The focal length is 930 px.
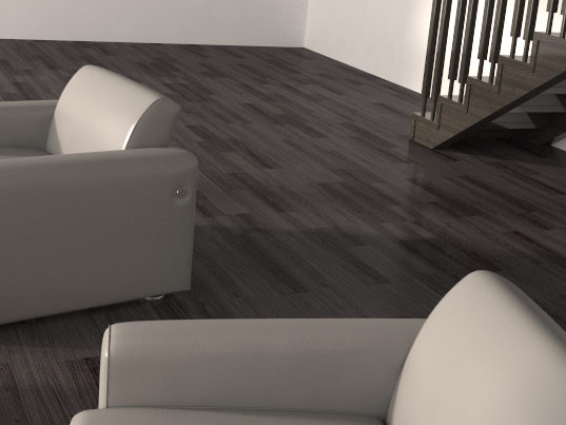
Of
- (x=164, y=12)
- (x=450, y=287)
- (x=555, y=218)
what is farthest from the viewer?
(x=164, y=12)

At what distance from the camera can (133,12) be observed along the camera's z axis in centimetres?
893

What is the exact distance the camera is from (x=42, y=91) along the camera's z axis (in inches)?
258

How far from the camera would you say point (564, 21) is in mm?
4724

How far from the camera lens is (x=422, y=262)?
156 inches

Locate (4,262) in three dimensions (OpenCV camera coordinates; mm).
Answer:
(-853, 150, 2962)

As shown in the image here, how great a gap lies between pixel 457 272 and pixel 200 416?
2186mm

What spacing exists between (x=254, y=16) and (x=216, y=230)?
18.7 ft

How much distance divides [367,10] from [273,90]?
5.62ft

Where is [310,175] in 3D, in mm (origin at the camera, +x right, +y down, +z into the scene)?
(150, -202, 5088)

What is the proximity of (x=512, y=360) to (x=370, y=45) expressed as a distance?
7147 millimetres

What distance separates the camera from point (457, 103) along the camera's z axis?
18.4 feet

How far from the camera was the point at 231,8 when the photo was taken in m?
9.31

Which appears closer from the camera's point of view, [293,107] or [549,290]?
[549,290]

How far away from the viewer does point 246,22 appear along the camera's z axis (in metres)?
9.42

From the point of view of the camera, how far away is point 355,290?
3602 mm

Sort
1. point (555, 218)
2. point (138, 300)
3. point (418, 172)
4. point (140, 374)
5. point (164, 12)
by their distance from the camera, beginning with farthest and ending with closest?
point (164, 12), point (418, 172), point (555, 218), point (138, 300), point (140, 374)

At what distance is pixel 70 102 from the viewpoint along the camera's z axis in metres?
3.64

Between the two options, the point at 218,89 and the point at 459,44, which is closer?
the point at 459,44

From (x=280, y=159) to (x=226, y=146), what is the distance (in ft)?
1.28

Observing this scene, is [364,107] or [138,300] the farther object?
[364,107]

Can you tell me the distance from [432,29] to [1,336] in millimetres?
3676

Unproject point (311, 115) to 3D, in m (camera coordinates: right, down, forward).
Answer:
(0.20, -0.68, 6.57)
